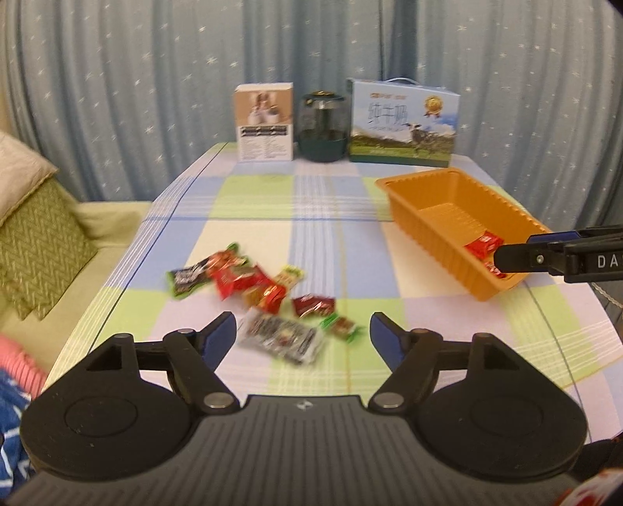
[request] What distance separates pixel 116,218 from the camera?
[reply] roughly 900 millimeters
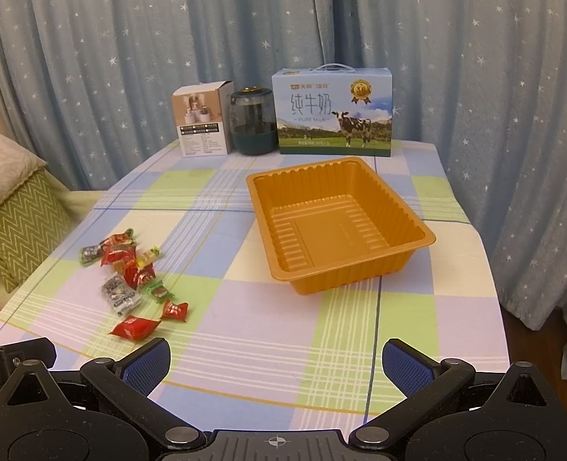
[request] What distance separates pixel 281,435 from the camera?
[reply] roughly 54 millimeters
